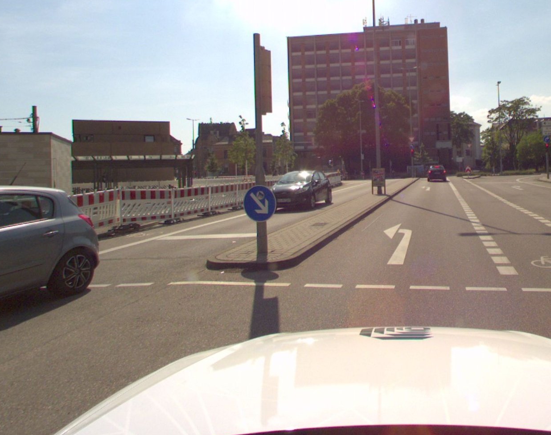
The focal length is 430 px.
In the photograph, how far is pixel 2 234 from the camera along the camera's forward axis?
5.69m

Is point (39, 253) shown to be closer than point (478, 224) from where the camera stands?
Yes

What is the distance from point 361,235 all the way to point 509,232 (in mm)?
3263

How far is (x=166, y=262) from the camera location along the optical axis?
8313 mm

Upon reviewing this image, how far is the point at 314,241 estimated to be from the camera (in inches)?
326

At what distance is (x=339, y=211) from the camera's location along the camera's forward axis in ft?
43.9

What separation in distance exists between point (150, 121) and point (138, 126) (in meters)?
1.18

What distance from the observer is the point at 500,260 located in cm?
628

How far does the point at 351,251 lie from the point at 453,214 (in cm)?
614

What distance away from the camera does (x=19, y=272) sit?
5.86 m

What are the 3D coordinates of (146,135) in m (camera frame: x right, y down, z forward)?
(-13.42, -9.18, 52.69)

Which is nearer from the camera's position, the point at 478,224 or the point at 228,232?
the point at 478,224

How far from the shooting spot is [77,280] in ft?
21.4

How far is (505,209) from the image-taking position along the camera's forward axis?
13.1 metres

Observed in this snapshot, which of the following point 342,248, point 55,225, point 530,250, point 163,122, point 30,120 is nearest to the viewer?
point 55,225

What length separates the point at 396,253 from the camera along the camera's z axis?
24.1 ft

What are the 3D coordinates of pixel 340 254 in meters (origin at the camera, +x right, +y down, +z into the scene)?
(1.19, 0.64, 7.61)

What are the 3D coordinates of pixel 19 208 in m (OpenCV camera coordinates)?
(-2.81, -0.16, 6.00)

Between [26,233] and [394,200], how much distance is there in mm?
14450

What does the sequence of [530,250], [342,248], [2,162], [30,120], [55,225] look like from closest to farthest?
[55,225], [530,250], [342,248], [2,162], [30,120]

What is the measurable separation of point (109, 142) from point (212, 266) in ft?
158

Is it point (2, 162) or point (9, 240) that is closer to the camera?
point (9, 240)

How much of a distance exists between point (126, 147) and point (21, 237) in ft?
129
